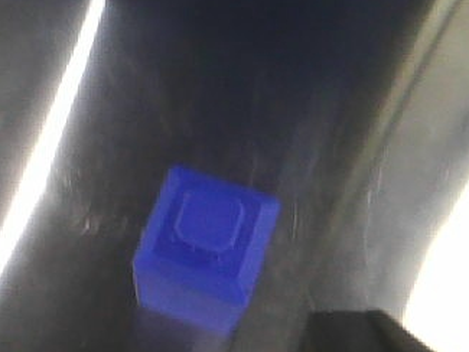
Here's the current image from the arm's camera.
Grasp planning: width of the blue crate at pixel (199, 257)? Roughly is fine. 0.05 m
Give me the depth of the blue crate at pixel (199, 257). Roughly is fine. 0.26 m
